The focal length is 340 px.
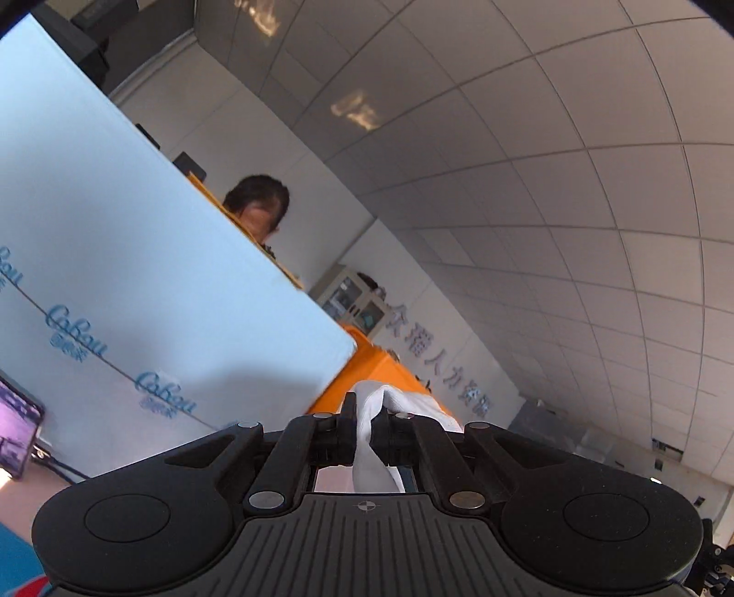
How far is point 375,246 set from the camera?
435.9cm

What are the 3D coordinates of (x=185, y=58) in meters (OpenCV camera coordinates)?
(-2.224, -3.136, 2.817)

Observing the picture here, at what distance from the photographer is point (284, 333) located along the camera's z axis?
289mm

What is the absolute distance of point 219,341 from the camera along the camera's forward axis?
0.841 ft

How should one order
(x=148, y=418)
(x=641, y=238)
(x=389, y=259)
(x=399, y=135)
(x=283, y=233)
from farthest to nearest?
(x=389, y=259)
(x=283, y=233)
(x=399, y=135)
(x=641, y=238)
(x=148, y=418)

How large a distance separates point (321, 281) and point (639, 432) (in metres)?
4.975

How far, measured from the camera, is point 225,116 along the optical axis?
3240 mm

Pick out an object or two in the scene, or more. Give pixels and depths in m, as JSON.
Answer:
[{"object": "orange box", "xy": [367, 363], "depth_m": 0.337}, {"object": "pale blue printed box", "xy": [138, 294], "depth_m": 0.208}]

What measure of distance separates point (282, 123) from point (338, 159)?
2.803 ft

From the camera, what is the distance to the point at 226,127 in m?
3.286

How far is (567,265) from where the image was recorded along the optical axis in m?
2.507

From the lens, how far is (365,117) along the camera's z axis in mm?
2690

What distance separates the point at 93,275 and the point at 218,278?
100 millimetres

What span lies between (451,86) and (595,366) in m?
3.329

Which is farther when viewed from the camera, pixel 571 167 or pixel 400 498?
pixel 571 167

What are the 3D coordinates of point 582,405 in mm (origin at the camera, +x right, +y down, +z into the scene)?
(3336, 1390, 4483)

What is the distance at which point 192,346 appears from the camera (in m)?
0.244
